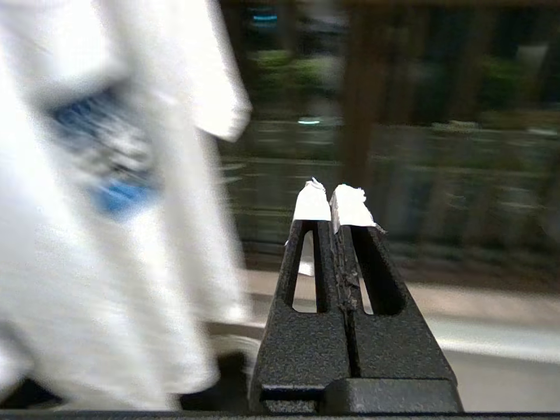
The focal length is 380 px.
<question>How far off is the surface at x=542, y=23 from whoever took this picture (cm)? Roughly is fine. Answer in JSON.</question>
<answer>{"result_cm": 69}</answer>
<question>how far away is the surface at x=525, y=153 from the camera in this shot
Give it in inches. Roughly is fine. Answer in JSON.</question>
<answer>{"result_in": 34}</answer>
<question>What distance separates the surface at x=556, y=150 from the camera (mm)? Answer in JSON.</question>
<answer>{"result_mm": 843}</answer>
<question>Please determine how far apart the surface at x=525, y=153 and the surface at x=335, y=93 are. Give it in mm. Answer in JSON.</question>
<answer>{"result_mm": 470}</answer>
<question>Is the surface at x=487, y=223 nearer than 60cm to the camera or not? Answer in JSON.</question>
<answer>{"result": false}</answer>
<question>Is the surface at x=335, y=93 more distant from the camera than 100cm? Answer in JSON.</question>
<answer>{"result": false}</answer>
